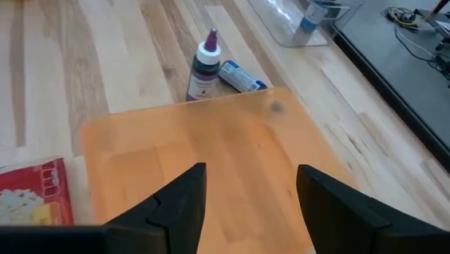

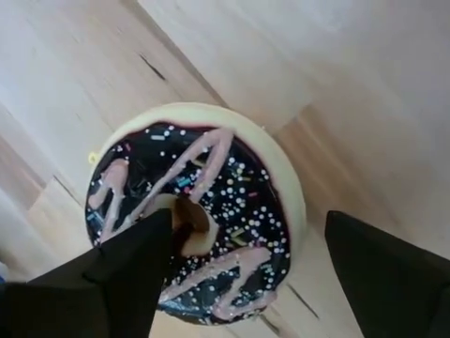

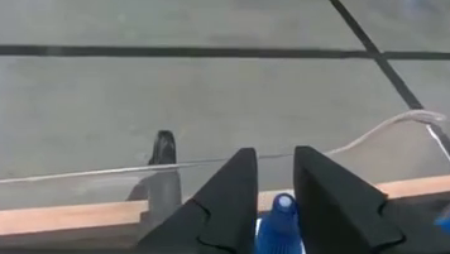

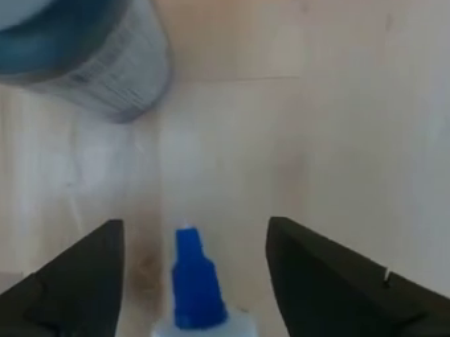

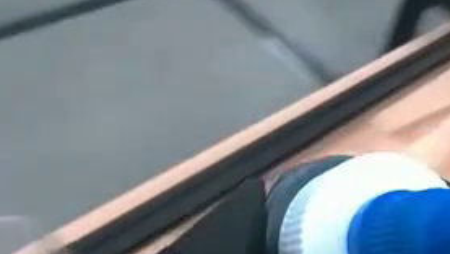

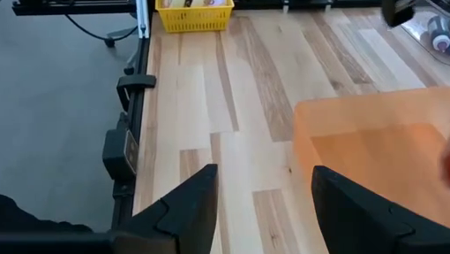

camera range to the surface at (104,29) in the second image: 121 millimetres.
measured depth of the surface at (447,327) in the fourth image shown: 61 millimetres.
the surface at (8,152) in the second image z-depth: 160 millimetres.
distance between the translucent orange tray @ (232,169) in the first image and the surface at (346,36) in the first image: 450 millimetres.
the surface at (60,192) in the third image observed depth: 220 millimetres.
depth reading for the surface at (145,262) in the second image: 79 millimetres.
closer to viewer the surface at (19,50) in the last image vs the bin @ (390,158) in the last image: The bin @ (390,158) in the last image.
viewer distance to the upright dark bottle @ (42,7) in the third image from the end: 49 millimetres.
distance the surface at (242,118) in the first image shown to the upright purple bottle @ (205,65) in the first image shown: 103 millimetres.
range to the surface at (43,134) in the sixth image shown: 1546 millimetres.
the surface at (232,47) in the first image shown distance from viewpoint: 485 millimetres.
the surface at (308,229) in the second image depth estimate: 115 millimetres.
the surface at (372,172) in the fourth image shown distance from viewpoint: 135 millimetres.
